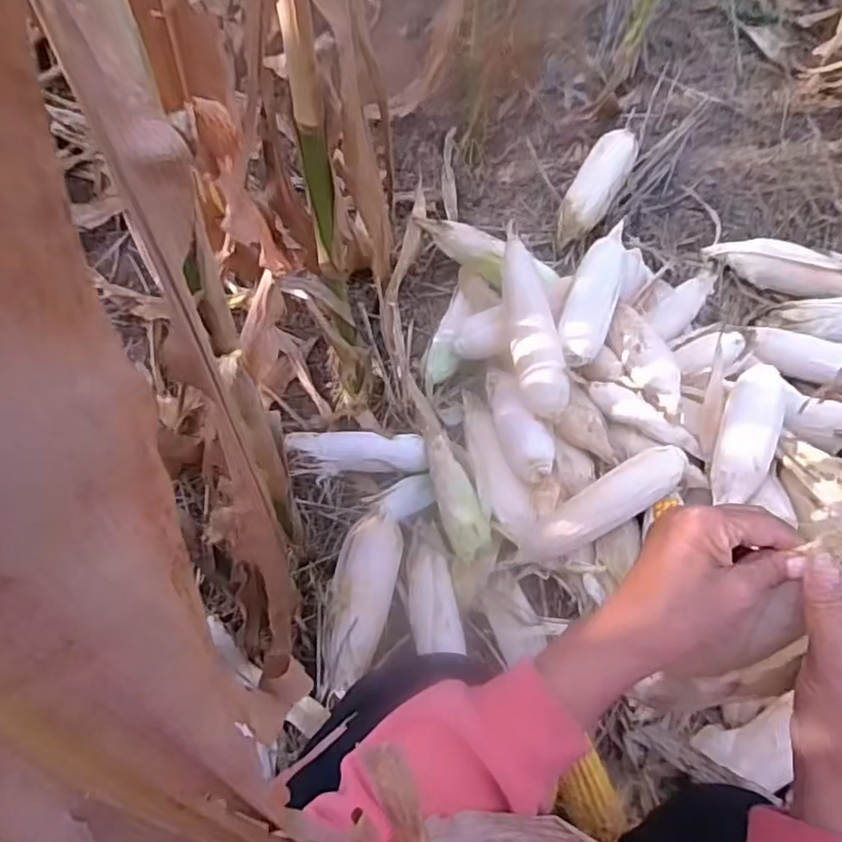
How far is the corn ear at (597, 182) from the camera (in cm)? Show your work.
Edge pixels: (628, 131), (559, 249)
Actual size ~ 22.3 cm
Apparent size = sqrt((628 - 559)**2 + (249 - 131)**2) = 137 px
Focal length ~ 630 px
Depth = focal length * actual size / apparent size = 630 * 22.3 / 137 = 102.5 cm
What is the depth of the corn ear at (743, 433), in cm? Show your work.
Edge pixels: (766, 364), (731, 504)
Actual size ~ 17.5 cm
Apparent size = sqrt((766 - 731)**2 + (504 - 364)**2) = 144 px
Depth = focal length * actual size / apparent size = 630 * 17.5 / 144 = 76.6 cm
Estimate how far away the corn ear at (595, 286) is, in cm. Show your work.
Edge pixels: (621, 221), (573, 367)
Actual size ~ 21.1 cm
Apparent size = sqrt((621 - 573)**2 + (367 - 221)**2) = 154 px
Depth = focal length * actual size / apparent size = 630 * 21.1 / 154 = 86.3 cm
